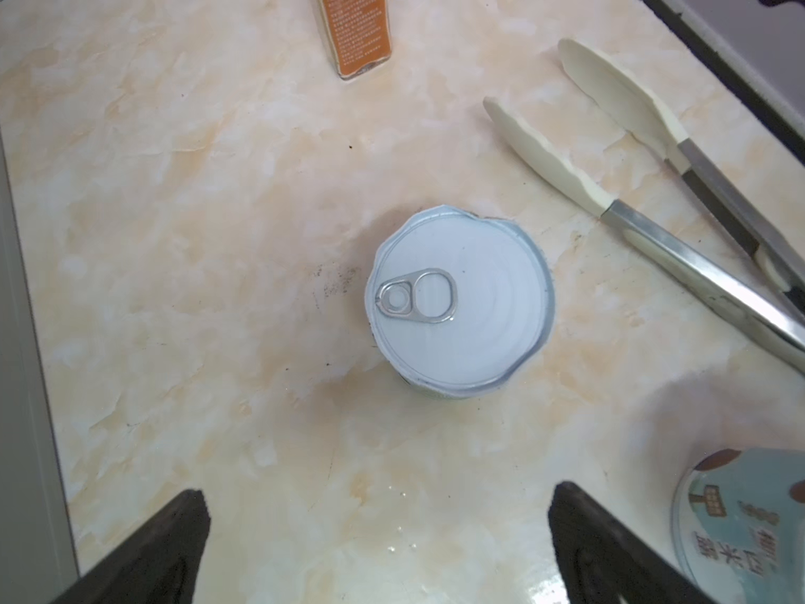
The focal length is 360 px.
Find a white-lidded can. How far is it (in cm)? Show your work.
Location: (460, 285)
Edges: (389, 361), (528, 236)
Size in pixels = sqrt((528 - 389)^2 + (361 - 236)^2) = 187 px
Real size: about 7.5 cm
Distance from the camera = focal length * real size / size in pixels = 360 * 7.5 / 187 = 14.4 cm
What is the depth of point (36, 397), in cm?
22.0
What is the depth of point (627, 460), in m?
0.17
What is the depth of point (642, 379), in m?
0.18
